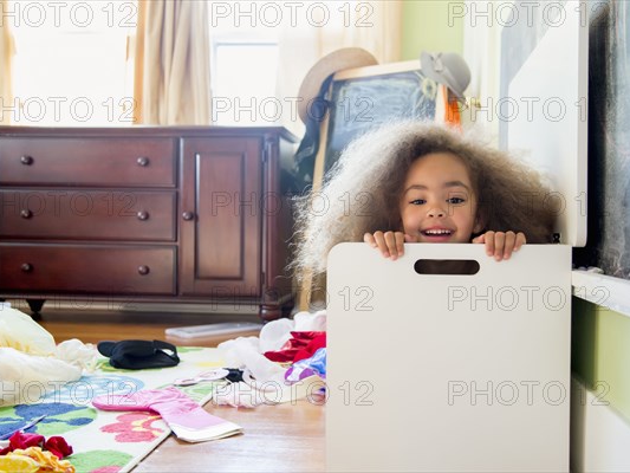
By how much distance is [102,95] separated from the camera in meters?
3.32

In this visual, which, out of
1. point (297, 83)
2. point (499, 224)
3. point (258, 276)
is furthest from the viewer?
point (297, 83)

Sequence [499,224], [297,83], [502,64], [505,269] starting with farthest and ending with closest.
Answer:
[297,83], [502,64], [499,224], [505,269]

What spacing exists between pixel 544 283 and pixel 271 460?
0.52 m

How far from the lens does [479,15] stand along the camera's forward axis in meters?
2.67

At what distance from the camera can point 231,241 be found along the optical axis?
2.68m

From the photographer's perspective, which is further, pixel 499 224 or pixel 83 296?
pixel 83 296

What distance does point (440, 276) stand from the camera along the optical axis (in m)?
1.05

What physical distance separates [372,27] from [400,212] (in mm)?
1966

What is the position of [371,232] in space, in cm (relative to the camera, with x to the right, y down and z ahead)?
(11, -1, 131)

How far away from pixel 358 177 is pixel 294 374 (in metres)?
0.53

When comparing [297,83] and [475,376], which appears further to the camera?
[297,83]

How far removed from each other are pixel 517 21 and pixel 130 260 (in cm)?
170

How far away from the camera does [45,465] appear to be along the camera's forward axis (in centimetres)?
99

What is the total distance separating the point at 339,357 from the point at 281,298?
1.67m

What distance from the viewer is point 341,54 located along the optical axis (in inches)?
111

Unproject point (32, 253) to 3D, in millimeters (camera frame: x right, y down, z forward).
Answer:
(-1129, 69, 2794)

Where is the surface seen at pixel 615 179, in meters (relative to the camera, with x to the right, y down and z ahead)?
(0.42, -0.08, 0.96)

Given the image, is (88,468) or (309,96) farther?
(309,96)

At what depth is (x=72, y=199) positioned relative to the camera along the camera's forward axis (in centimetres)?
276

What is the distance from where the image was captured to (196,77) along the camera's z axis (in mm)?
3106

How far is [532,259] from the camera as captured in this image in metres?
1.04

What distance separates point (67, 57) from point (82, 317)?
1.29 m
